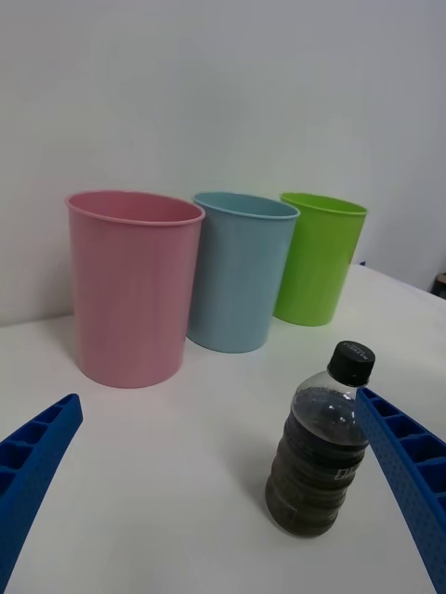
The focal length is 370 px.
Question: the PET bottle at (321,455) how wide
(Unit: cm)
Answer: The PET bottle at (321,455): about 6.5cm.

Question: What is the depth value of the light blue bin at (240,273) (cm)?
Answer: Around 52.2cm.

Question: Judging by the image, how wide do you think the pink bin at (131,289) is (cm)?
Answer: About 14.4cm.

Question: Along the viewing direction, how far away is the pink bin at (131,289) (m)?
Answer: Around 0.413m.

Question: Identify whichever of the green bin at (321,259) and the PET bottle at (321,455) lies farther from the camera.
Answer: The green bin, by depth.

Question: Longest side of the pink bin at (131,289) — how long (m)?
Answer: I'd put the pink bin at (131,289) at 0.271m.

